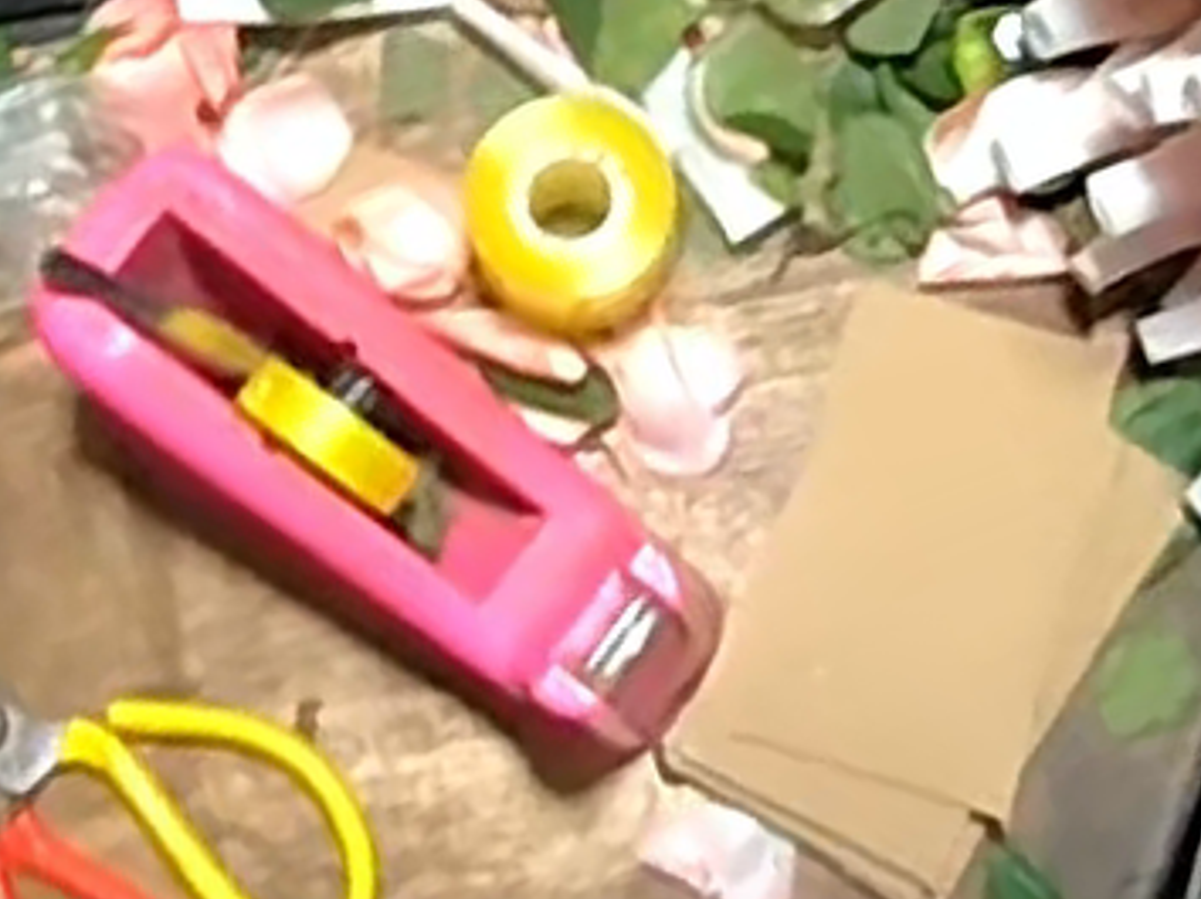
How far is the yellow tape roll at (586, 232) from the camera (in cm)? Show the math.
Edge pixels: (575, 90), (575, 346)
Physical size ≈ 7.5 cm
Apparent size = 346 - 90 = 256 px
Focal length ≈ 2130 px
Distance from the camera = focal length × physical size / apparent size = 2130 × 7.5 / 256 = 62.4 cm
